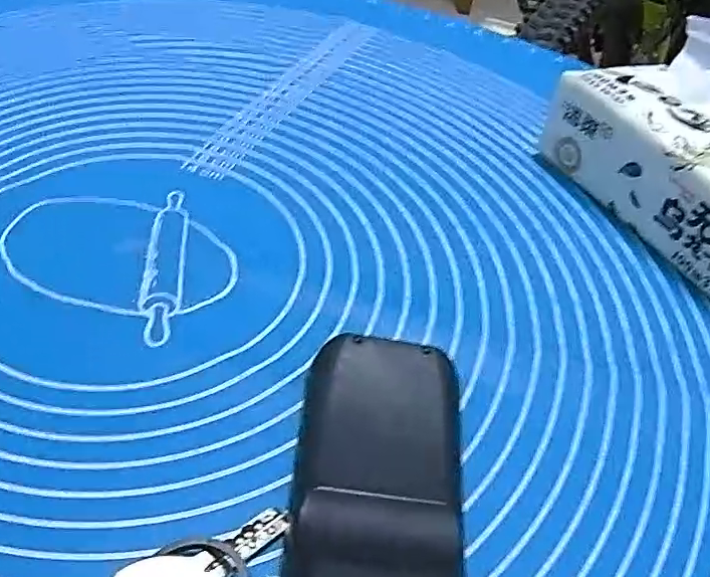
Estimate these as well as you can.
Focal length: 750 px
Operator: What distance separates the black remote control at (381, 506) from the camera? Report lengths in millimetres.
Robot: 185
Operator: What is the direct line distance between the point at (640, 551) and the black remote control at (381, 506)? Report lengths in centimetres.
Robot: 8.6
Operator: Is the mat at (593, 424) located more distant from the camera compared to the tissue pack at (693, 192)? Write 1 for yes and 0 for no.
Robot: 0
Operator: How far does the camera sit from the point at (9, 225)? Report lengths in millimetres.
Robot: 282
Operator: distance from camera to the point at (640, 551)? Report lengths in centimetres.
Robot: 20.6
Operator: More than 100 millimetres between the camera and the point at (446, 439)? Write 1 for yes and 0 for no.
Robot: 1
